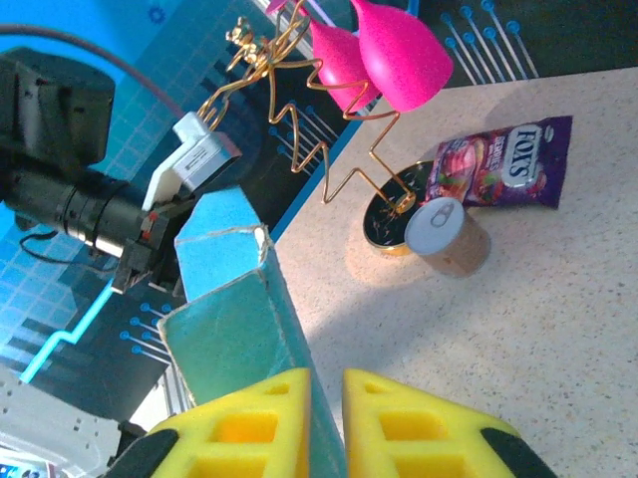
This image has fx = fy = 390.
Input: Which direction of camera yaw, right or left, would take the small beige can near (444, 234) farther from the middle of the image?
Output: left
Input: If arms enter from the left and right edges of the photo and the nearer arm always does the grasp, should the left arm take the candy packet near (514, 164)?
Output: no
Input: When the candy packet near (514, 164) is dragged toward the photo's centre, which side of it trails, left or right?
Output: right
